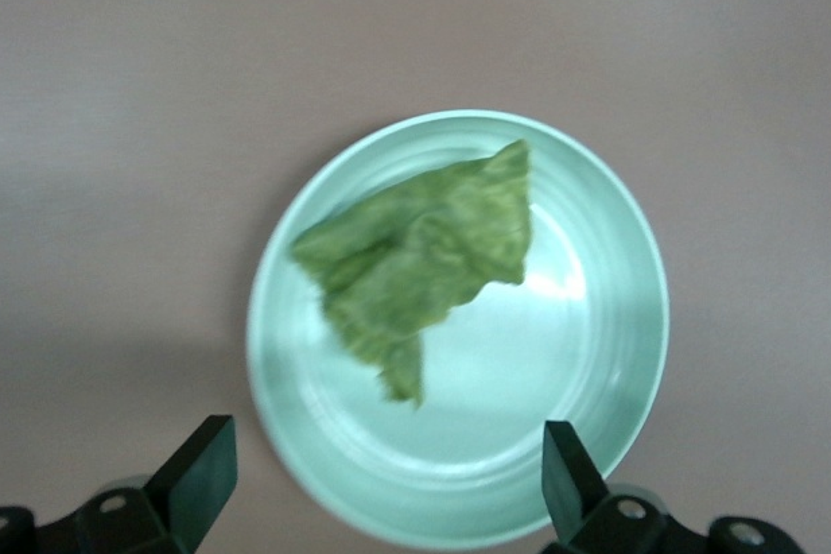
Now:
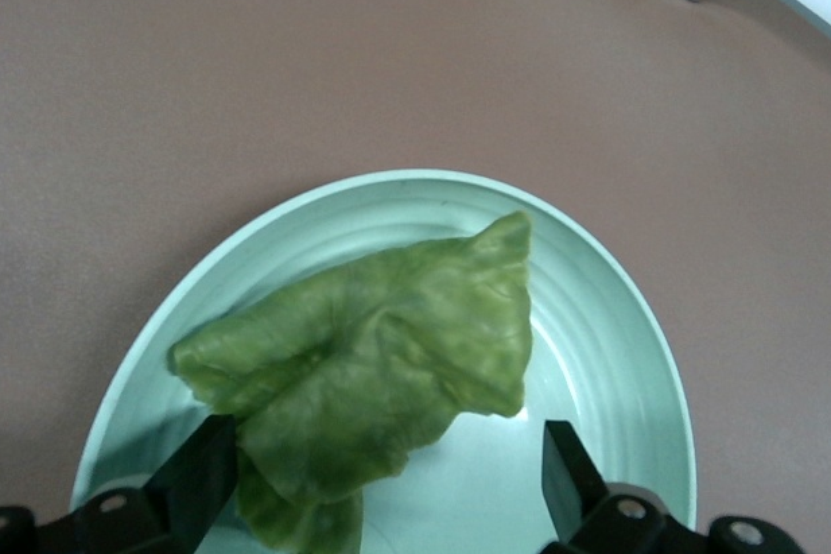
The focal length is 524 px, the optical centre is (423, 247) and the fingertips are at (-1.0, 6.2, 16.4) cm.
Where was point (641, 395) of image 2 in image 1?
[631, 269]
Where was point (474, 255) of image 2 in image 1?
[487, 174]
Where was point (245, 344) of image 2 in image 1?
[335, 241]
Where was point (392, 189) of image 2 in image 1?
[427, 127]
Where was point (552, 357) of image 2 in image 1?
[560, 240]
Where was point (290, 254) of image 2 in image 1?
[360, 178]
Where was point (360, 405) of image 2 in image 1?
[414, 278]
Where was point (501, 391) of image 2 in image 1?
[508, 268]
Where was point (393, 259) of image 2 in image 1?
[431, 179]
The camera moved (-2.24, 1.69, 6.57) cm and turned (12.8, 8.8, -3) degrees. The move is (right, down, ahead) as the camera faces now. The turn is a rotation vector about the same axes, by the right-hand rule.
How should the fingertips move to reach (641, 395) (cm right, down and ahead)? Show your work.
In image 1: (631, 269)
Lens distortion: small
Without the rotation = (631, 269) rotated by (-12.8, -8.8, 3) degrees = (544, 394)
Disparity in x = 544 - 641 = -97 px
Pixels from centre = 544 - 423 = 121 px
Depth = (focal length * move right - pixels from centre * move ahead) / disparity = (524 * (-2.24) - 121 * 6.57) / (-97) = (-1173.76 - 794.97) / (-97) = -1968.73 / (-97) = 20.3 cm
Right of the camera = (x - centre x) * depth / focal length = (641 - 423) * 20.3 / 524 = 8.4 cm
Down from the camera = (y - centre y) * depth / focal length = (395 - 247) * 20.3 / 524 = 5.7 cm
Offset = (right, down, depth) - fingertips = (8.4, 5.7, 20.3) - (-1.0, 6.2, 16.4) = (9.4, -0.5, 3.9) cm
Between the fingers? no
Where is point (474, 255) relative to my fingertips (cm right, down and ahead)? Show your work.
In image 1: (487, 174)
Lens distortion: small
Without the rotation = (487, 174) rotated by (-12.8, -8.8, 3) degrees = (406, 293)
Disparity in x = 406 - 474 = -68 px
Pixels from centre = 406 - 423 = -17 px
Depth = (focal length * move right - pixels from centre * move ahead) / disparity = (524 * (-2.24) - (-17) * 6.57) / (-68) = (-1173.76 - (-111.69)) / (-68) = -1062.07 / (-68) = 15.6 cm
Right of the camera = (x - centre x) * depth / focal length = (474 - 423) * 15.6 / 524 = 1.5 cm
Down from the camera = (y - centre y) * depth / focal length = (255 - 247) * 15.6 / 524 = 0.2 cm
Offset = (right, down, depth) - fingertips = (1.5, 0.2, 15.6) - (-1.0, 6.2, 16.4) = (2.5, -6.0, -0.8) cm
Between the fingers? no
